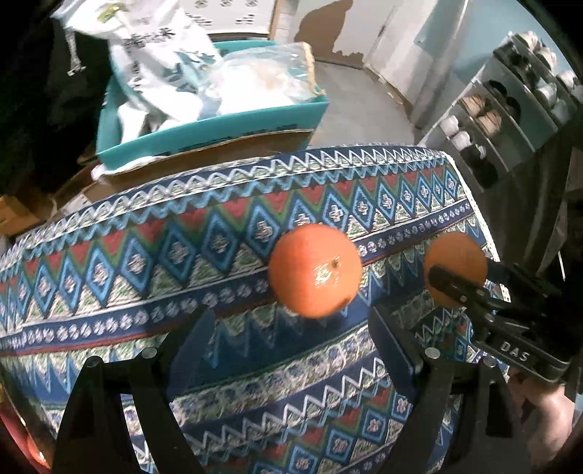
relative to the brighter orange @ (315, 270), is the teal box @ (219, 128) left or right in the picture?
left
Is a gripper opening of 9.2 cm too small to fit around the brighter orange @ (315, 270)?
No.
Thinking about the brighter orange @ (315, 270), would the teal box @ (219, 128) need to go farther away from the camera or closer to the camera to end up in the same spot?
closer
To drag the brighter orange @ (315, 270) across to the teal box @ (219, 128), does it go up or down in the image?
up
